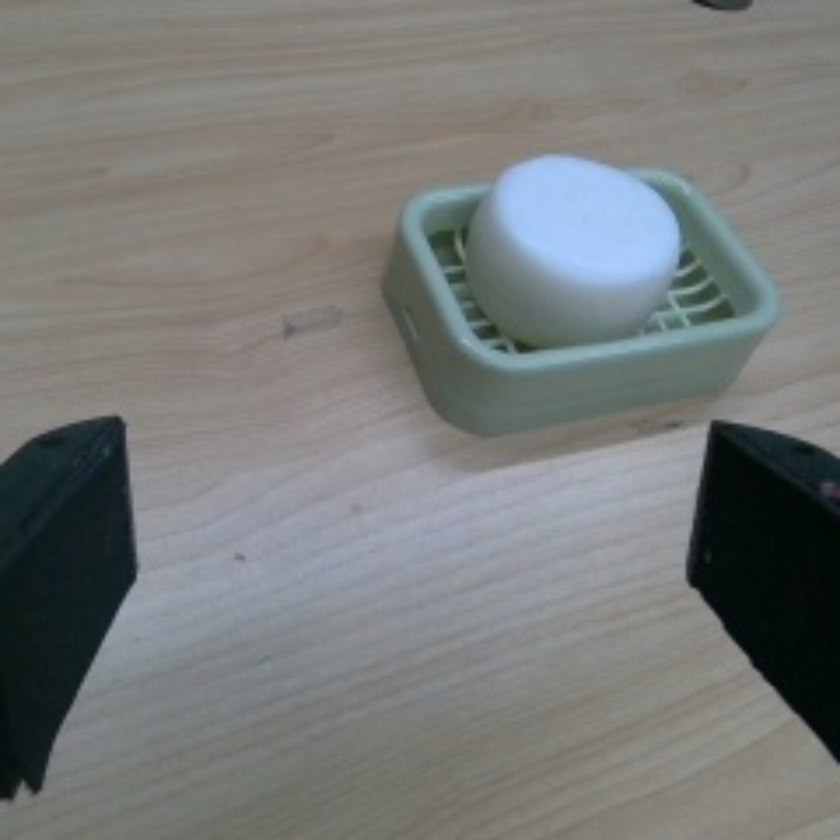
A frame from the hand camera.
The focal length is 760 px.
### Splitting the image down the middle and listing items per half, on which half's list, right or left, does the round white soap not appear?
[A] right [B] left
[B] left

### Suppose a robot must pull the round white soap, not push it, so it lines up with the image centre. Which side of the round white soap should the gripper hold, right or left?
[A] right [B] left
[B] left

